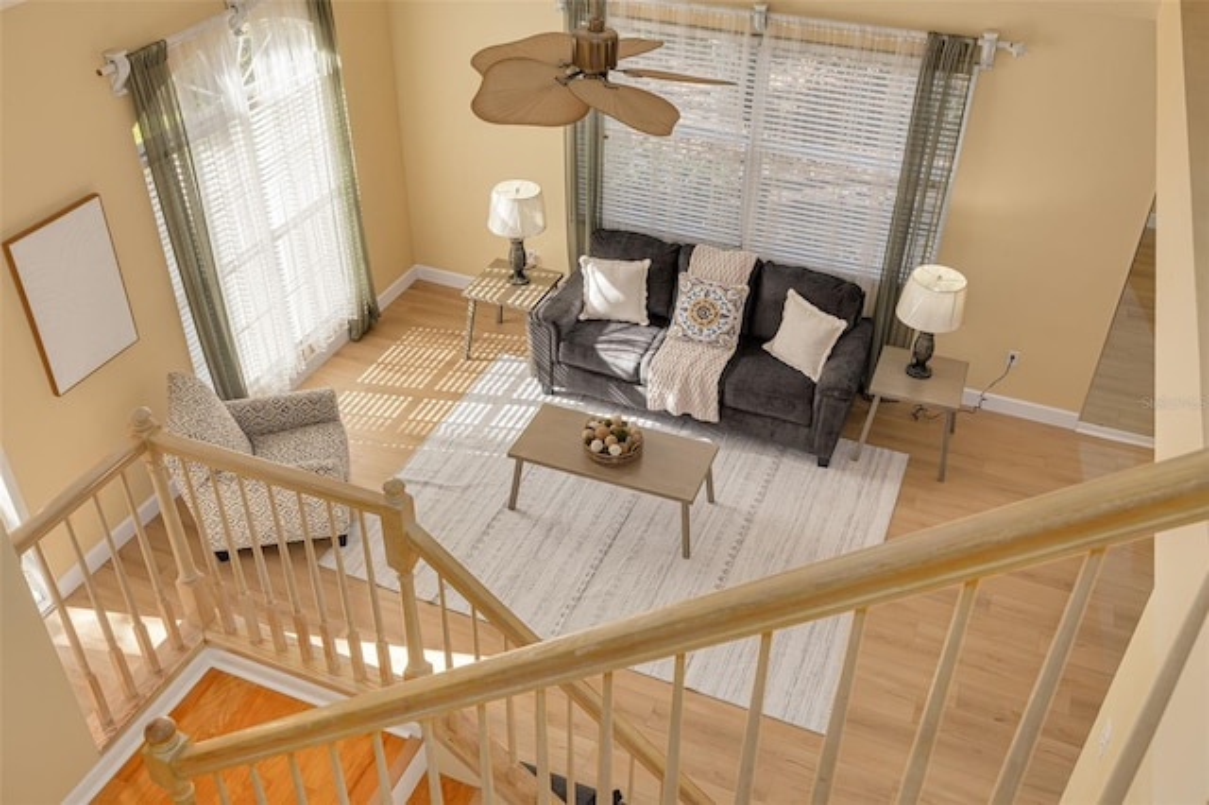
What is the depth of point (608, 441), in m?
5.82
